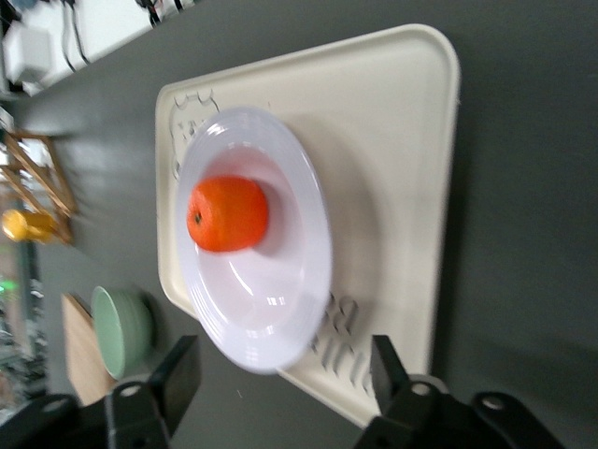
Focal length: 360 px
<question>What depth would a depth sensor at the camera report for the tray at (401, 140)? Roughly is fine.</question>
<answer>230 millimetres.</answer>
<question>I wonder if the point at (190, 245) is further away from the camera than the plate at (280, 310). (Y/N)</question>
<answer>Y.</answer>
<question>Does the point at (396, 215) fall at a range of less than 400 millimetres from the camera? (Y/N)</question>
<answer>Y.</answer>
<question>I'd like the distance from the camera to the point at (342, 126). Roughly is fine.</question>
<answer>Roughly 262 millimetres.</answer>
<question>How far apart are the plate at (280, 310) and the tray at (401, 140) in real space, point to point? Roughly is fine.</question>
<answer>Looks like 174 millimetres.</answer>
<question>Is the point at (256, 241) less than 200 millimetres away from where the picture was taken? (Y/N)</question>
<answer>N.</answer>
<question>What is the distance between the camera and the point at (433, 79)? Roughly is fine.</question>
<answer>The camera is 211 millimetres from the point at (433, 79).</answer>
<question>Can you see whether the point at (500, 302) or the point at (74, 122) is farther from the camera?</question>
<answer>the point at (74, 122)</answer>
